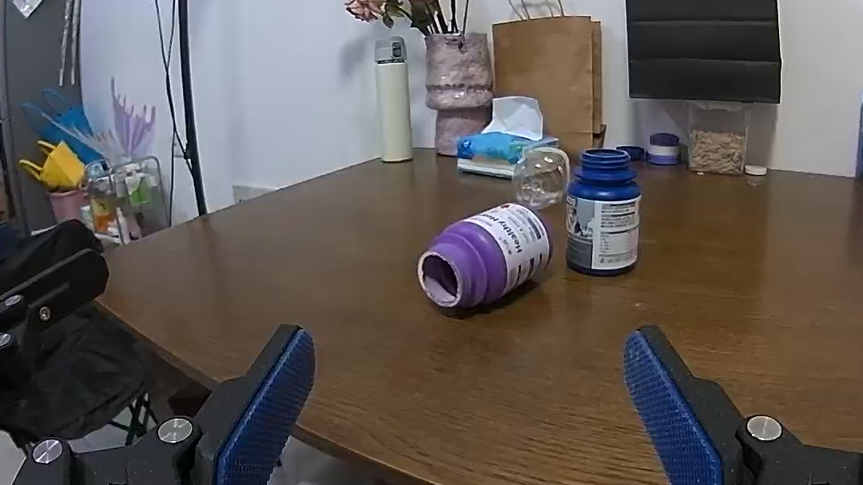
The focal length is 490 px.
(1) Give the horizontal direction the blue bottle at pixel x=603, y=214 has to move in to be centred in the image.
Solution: left
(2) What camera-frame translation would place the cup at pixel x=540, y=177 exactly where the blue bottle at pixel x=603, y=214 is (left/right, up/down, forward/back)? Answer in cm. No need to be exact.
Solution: right by 2 cm; down by 4 cm; back by 20 cm
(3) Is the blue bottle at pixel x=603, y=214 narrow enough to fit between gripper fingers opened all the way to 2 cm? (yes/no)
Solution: no
